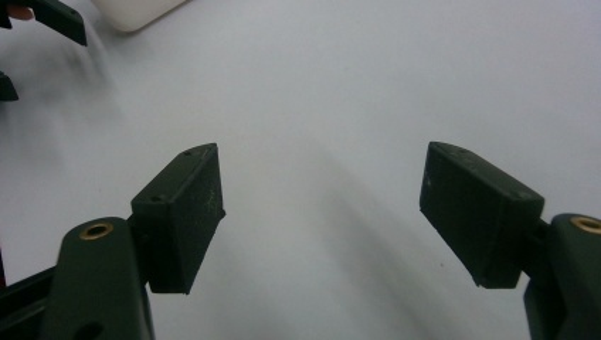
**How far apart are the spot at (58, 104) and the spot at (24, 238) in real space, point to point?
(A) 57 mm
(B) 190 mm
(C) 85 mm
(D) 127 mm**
(D)

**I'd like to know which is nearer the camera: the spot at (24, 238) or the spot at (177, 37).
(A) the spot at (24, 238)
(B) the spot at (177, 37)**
(A)

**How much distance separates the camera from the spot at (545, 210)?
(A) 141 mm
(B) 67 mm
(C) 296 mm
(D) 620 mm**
(A)

